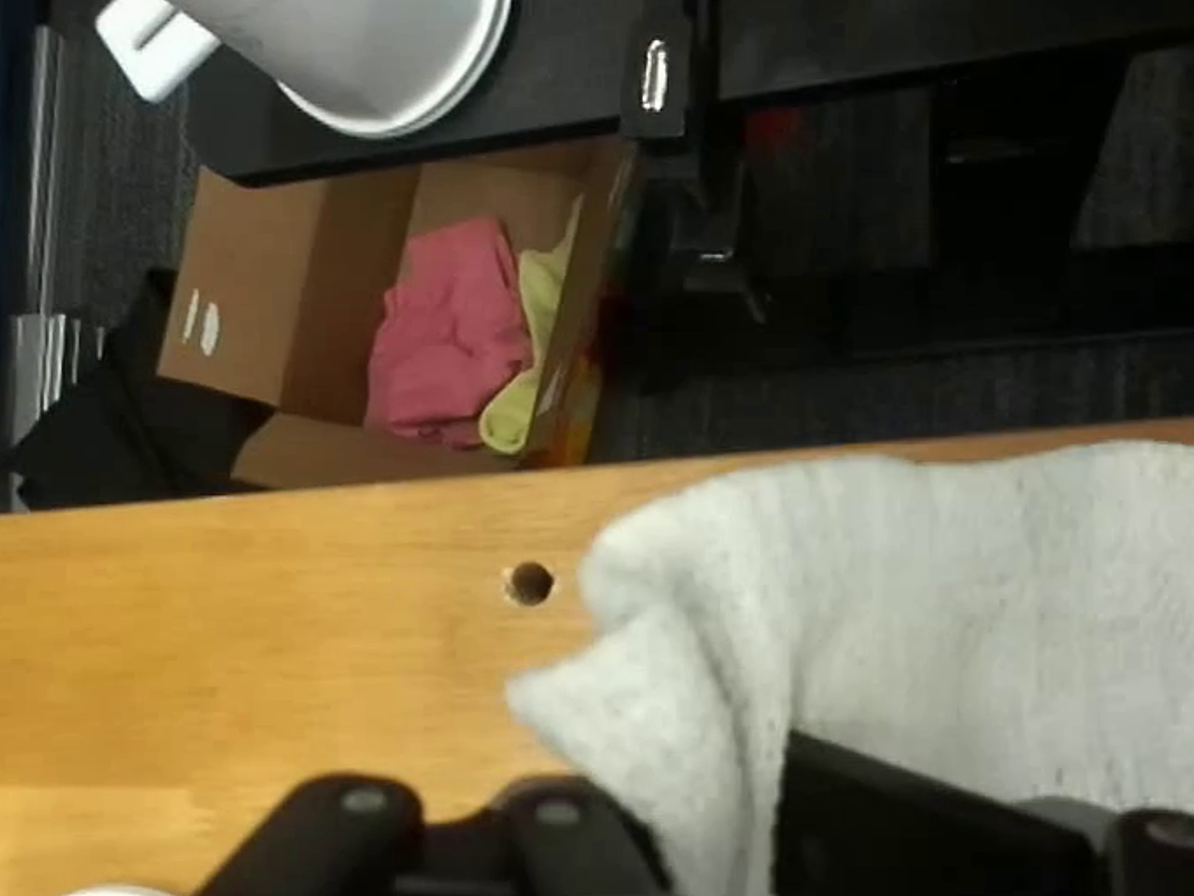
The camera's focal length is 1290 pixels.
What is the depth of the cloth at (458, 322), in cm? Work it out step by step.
Real span ≈ 20.9 cm
Edge pixels: (428, 441), (486, 218)
Apparent span = sqrt((486 - 428)^2 + (441 - 218)^2) = 230 px
Depth = focal length * real span / apparent span = 1290 * 20.9 / 230 = 117.2 cm
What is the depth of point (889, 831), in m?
0.126
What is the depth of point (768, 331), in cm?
111.5
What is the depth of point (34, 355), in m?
1.361
